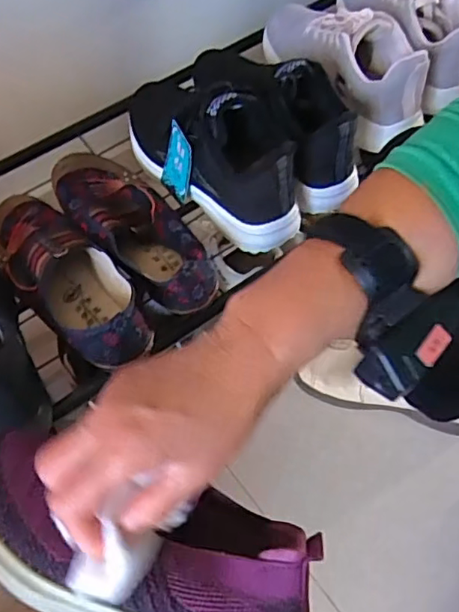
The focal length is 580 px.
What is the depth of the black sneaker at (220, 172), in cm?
59.4
